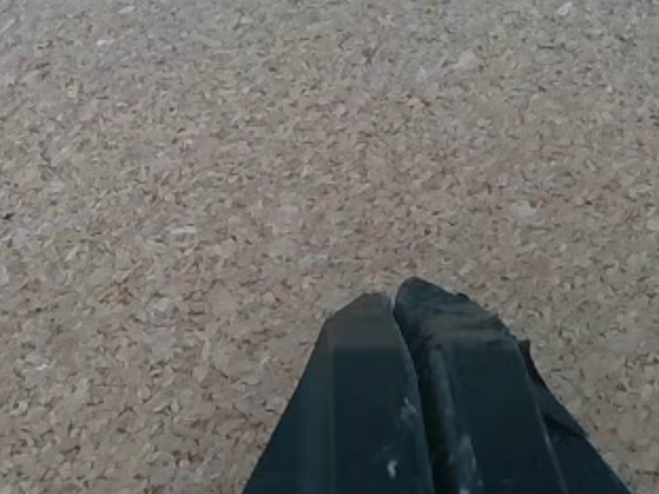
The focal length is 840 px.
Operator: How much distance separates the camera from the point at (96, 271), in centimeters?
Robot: I'd estimate 11.8 centimeters.
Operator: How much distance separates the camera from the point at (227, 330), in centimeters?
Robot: I'd estimate 11.1 centimeters.
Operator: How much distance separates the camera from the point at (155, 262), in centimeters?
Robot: I'd estimate 11.9 centimeters.
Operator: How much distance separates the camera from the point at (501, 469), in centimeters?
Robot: I'd estimate 6.4 centimeters.
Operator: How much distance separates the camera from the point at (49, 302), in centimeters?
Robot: I'd estimate 11.5 centimeters.
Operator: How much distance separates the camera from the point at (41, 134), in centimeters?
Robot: I'd estimate 13.7 centimeters.
